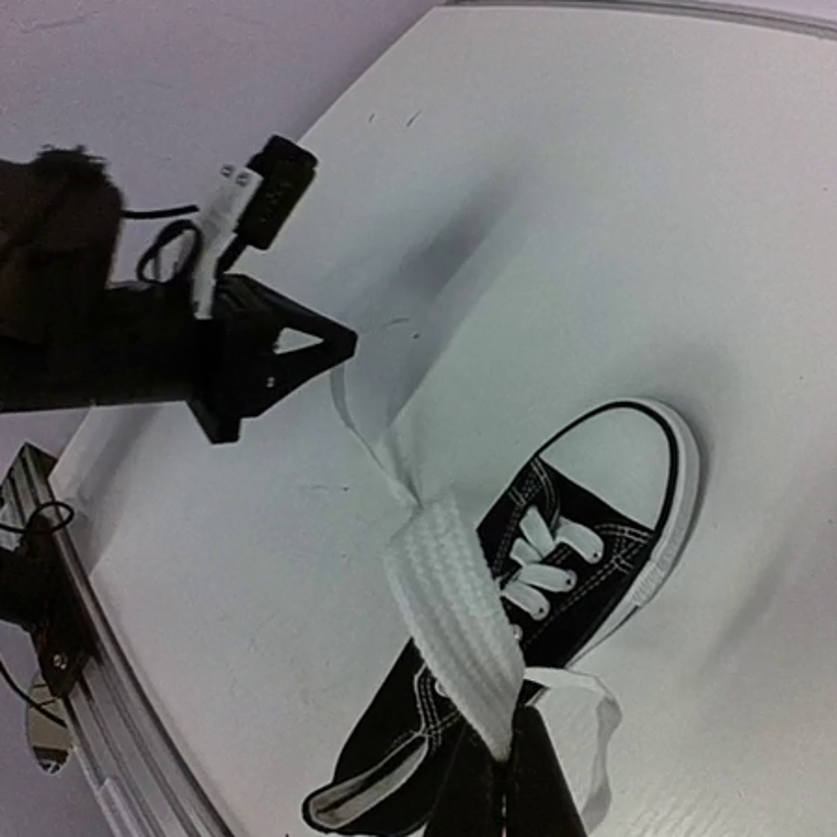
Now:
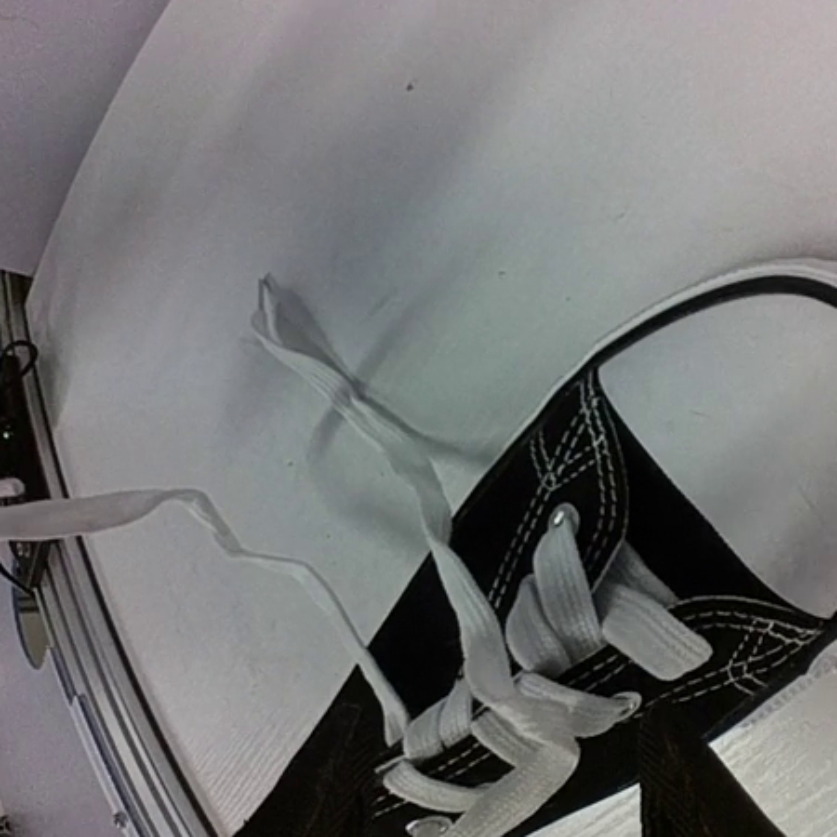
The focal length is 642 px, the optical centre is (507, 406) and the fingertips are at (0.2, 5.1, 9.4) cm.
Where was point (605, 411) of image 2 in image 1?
[545, 466]
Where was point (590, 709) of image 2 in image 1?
[554, 575]
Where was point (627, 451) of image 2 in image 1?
[557, 478]
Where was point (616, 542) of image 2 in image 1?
[555, 512]
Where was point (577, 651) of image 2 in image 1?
[547, 552]
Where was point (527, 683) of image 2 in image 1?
[526, 566]
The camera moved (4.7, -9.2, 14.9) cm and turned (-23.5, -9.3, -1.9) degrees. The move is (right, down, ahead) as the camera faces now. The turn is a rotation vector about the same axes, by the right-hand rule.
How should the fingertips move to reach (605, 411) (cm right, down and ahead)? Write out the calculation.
In image 1: (545, 466)
Lens distortion: small
Corrected for the turn = (545, 466) rotated by (23.5, 9.3, 1.9) degrees = (660, 196)
Parallax in y = 196 − 411 = -215 px
Pixels from centre = 196 − 406 = -210 px
Depth = (focal length × move down − pixels from centre × move ahead) / parallax = (642 × (-9.2) − (-210) × 14.9) / (-215) = (-5906.4 − (-3129)) / (-215) = -2777.4 / (-215) = 12.9 cm
Right of the camera = (x − centre x) × depth / focal length = (605 − 507) × 12.9 / 642 = 2.0 cm
Down from the camera = (y − centre y) × depth / focal length = (411 − 406) × 12.9 / 642 = 0.1 cm
Offset = (right, down, depth) − fingertips = (2.0, 0.1, 12.9) − (0.2, 5.1, 9.4) = (1.8, -5.0, 3.5) cm
Between the fingers? no
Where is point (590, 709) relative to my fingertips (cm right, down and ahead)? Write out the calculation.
In image 1: (554, 575)
Lens distortion: large, but it has little effect on this depth
Corrected for the turn = (554, 575) rotated by (23.5, 9.3, 1.9) degrees = (659, 311)
Parallax in y = 311 − 709 = -398 px
Pixels from centre = 311 − 406 = -95 px
Depth = (focal length × move down − pixels from centre × move ahead) / parallax = (642 × (-9.2) − (-95) × 14.9) / (-398) = (-5906.4 − (-1415.5)) / (-398) = -4490.9 / (-398) = 11.3 cm
Right of the camera ≈ 1.6 cm
Down from the camera ≈ 5.8 cm
Offset = (right, down, depth) − fingertips = (1.6, 5.8, 11.3) − (0.2, 5.1, 9.4) = (1.4, 0.7, 1.9) cm
Between the fingers? maybe
